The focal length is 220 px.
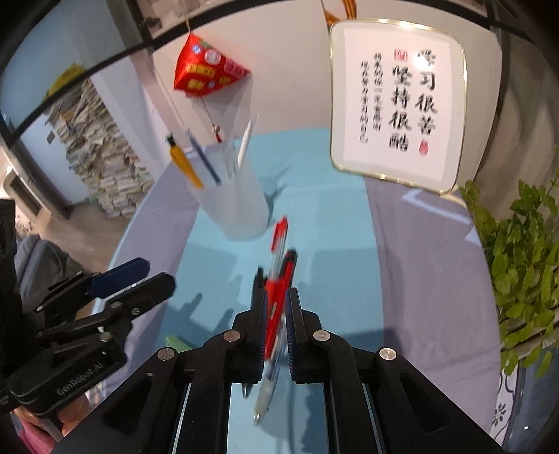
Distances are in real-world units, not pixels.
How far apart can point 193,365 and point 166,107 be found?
0.770 metres

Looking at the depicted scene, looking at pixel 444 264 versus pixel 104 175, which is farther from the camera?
pixel 104 175

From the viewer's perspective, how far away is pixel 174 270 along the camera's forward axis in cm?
27.0

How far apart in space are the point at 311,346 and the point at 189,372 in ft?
0.152

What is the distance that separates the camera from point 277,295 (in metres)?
0.210

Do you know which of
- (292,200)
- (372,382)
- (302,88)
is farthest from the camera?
(302,88)

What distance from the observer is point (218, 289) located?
239 millimetres

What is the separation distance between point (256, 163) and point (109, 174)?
1.162 meters

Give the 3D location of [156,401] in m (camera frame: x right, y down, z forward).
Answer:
(-0.035, 0.047, 0.041)

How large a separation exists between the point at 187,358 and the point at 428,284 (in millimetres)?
224

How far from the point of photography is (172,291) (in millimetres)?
136

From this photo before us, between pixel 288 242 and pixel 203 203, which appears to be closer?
pixel 203 203

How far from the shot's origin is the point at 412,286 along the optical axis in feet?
0.611

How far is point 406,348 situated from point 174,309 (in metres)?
0.260

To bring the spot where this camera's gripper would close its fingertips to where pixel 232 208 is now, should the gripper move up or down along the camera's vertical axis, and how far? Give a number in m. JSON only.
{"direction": "up", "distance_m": 0.069}

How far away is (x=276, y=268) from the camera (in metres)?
0.234

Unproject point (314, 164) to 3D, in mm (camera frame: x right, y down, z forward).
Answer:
(58, -119, 325)

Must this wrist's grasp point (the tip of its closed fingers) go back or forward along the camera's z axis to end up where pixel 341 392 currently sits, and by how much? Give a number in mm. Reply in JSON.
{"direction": "back", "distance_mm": 79}

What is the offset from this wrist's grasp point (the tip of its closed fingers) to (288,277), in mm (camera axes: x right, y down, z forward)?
(10, 4, 91)

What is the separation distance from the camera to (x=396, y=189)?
0.259m

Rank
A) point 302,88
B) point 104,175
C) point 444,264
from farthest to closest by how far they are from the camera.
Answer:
point 104,175
point 302,88
point 444,264

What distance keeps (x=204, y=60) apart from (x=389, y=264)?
0.556m

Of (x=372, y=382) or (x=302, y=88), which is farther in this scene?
(x=302, y=88)

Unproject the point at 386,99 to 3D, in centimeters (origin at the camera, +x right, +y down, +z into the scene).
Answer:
(14.3, -18.4, 21.3)

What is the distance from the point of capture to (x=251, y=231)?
10.19 inches

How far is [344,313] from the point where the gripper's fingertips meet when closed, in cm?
9.5

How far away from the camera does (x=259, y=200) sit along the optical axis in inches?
9.73
